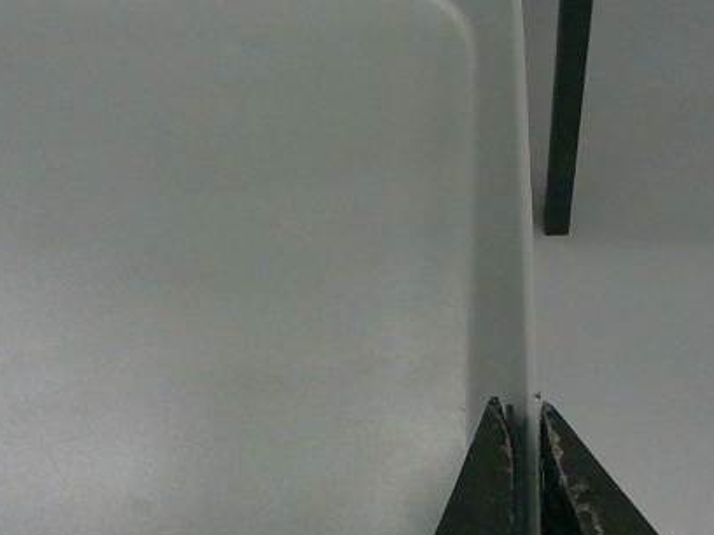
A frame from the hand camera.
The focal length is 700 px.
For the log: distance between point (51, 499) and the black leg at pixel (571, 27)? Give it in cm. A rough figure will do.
I'd say 84 centimeters.
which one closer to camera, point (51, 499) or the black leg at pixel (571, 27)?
That would be point (51, 499).
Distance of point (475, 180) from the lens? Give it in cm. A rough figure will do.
It's 13 centimeters away.
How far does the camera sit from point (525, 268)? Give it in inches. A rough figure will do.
The depth is 4 inches.
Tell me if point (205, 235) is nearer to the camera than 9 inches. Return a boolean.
True
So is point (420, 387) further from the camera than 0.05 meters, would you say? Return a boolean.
True
